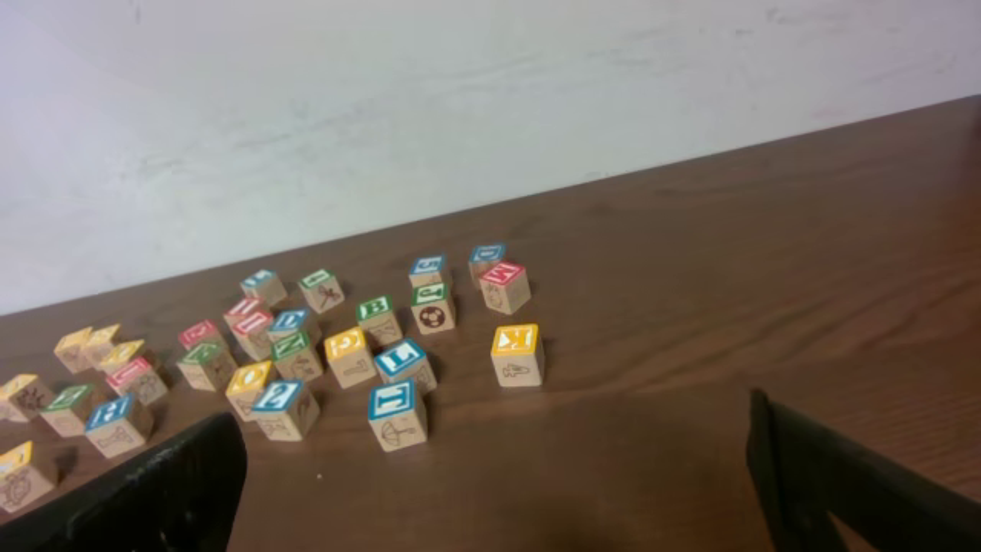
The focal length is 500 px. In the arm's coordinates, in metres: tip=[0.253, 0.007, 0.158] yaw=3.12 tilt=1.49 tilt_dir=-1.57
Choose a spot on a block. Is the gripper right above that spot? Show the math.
Block: at (396, 411)
Spot straight below the gripper: below the picture
Offset right in the picture: about -0.089 m
Offset up in the picture: about 0.160 m
Picture right, in the arm's axes = (cos(yaw), sin(yaw)) = (cos(3.12), sin(3.12)) = (-1.000, 0.022)
Picture up, in the arm's axes = (-sin(yaw), cos(yaw)) = (-0.022, -1.000)
Move = offset right * picture right + offset up * picture up = -0.089 * (-1.000, 0.022) + 0.160 * (-0.022, -1.000) = (0.085, -0.162) m
Target = tip + move = (0.253, 0.007) + (0.085, -0.162) = (0.338, -0.155) m
Length of the move = sqrt(0.085^2 + (-0.162)^2) = 0.183 m
Lined up (within 0.02 m)? 0.183 >= 0.02, so no
